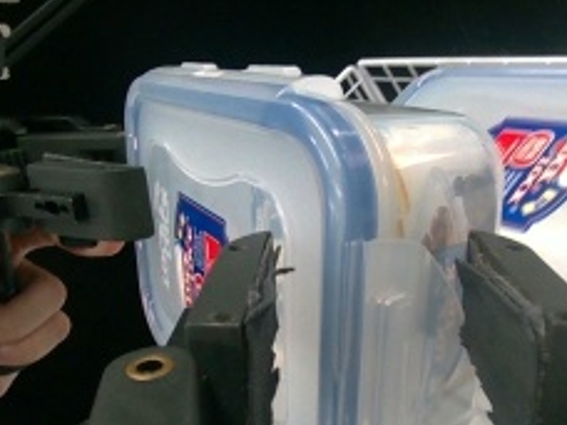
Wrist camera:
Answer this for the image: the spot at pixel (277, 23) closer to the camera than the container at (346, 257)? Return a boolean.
False
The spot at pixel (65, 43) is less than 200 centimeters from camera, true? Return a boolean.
True
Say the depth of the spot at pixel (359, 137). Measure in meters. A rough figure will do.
0.09
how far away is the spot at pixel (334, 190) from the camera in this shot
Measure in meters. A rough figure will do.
0.09
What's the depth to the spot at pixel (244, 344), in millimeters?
72
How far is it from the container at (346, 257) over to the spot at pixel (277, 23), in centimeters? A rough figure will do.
126
